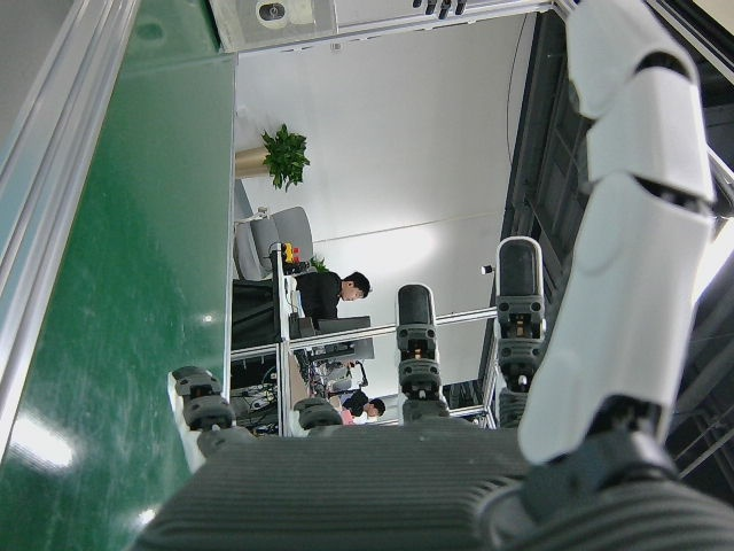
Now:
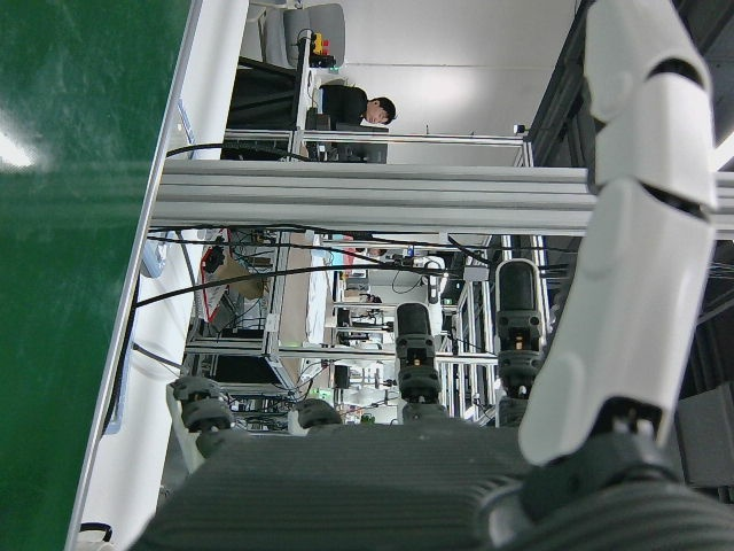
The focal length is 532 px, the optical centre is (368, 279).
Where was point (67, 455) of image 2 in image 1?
out of view
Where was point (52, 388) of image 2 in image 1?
out of view
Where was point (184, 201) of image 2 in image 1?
out of view
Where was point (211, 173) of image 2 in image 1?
out of view
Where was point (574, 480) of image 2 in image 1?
on the gripper
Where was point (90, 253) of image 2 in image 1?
out of view
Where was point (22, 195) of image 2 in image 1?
out of view
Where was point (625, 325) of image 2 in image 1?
moved
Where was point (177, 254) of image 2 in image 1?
out of view
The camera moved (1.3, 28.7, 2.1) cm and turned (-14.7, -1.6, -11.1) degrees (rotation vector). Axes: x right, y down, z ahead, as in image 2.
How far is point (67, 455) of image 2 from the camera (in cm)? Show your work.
In image 1: out of view, so can't triangulate
Depth ≈ 26.4 cm
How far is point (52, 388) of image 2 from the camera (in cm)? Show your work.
In image 1: out of view, so can't triangulate
Depth ≈ 24.7 cm
